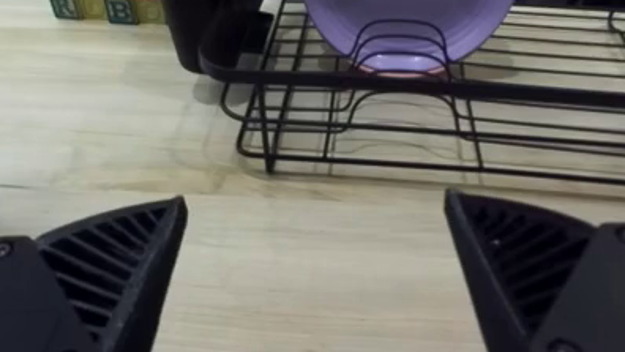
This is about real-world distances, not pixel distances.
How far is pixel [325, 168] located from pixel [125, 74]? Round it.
22 centimetres

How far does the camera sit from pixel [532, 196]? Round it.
41 centimetres

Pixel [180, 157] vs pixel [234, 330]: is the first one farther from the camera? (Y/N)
Y

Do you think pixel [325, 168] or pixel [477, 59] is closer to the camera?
pixel [325, 168]

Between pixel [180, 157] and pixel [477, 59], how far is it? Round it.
29 centimetres

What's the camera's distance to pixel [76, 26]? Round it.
59 centimetres

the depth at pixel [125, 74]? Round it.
52 centimetres

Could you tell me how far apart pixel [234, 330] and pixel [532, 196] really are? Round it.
23 centimetres

